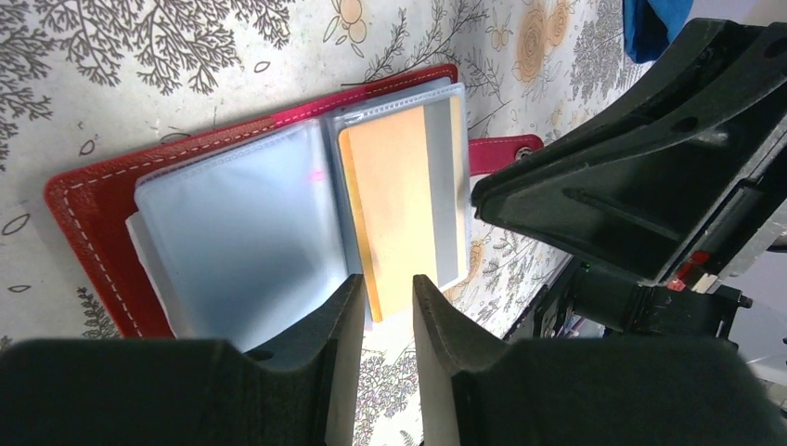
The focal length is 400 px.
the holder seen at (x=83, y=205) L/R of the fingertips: left
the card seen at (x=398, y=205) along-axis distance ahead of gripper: 2.9 cm
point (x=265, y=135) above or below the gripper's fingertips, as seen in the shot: above
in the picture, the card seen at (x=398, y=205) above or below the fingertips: above
